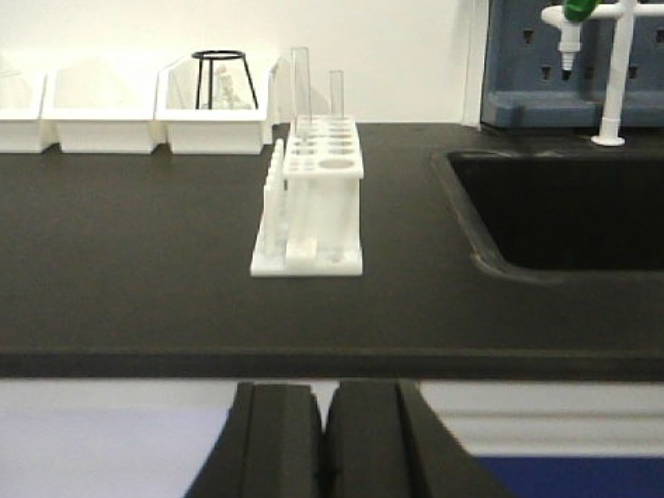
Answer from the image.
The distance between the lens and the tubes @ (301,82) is 1.135 m.
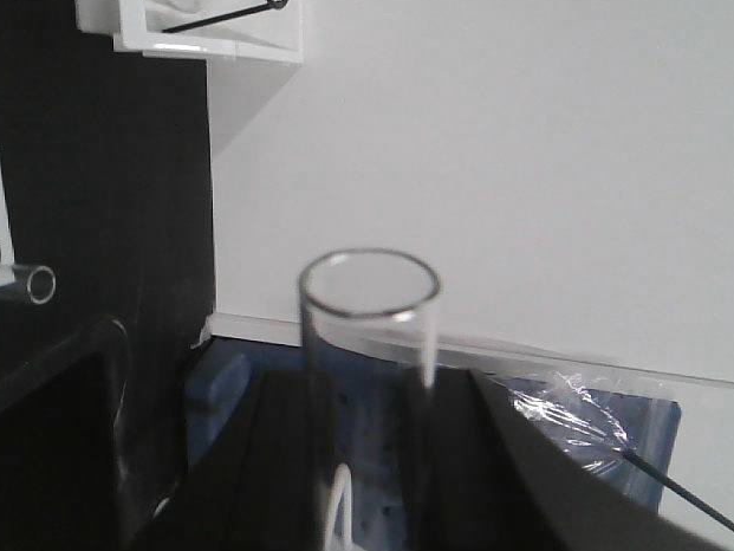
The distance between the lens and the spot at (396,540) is 0.706 m.
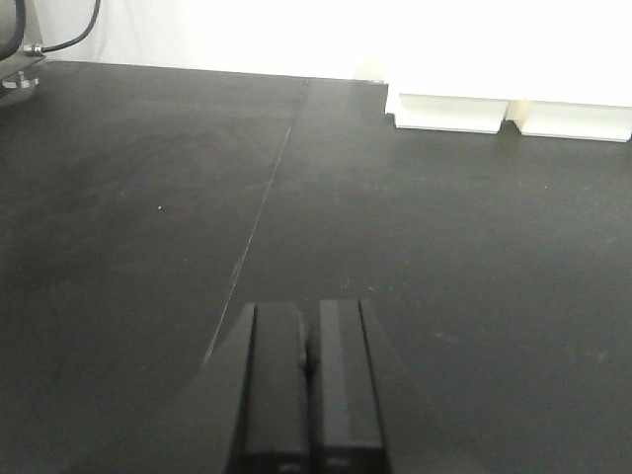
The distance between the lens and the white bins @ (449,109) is 0.602 m.
